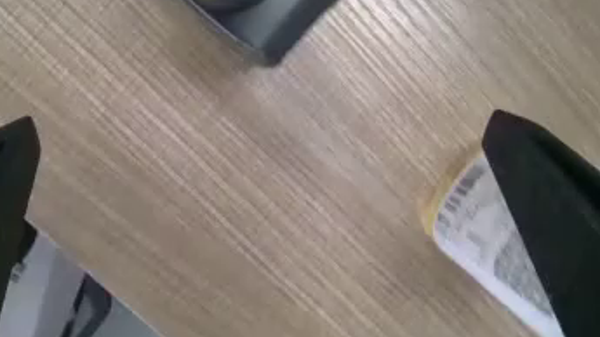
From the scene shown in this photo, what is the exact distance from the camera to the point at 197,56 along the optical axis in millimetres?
258

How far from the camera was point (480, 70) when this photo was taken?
0.282 meters

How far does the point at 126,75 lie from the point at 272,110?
0.070m

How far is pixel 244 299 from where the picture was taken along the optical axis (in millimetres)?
285

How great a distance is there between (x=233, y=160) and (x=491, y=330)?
0.161 m

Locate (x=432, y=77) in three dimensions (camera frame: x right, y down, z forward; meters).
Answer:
(0.061, -0.043, 0.279)

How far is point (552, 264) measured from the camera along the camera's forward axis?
0.344 ft

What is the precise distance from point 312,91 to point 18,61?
138 millimetres

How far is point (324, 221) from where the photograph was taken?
0.929ft

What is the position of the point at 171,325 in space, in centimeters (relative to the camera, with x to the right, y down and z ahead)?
(-6.6, 8.0, 28.2)

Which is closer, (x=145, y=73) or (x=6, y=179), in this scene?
(x=6, y=179)

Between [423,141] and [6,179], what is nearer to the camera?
[6,179]

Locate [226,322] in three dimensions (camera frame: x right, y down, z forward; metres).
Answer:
(-0.038, 0.078, 0.286)

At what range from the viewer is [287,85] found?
268 millimetres

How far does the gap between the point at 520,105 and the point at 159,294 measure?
199mm

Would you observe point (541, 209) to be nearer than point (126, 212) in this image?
Yes

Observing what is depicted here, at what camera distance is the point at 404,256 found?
0.294m

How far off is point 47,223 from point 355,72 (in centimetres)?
16.5

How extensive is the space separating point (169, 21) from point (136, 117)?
0.154 feet

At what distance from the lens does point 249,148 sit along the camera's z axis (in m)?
0.270

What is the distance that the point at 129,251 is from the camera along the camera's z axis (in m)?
0.270
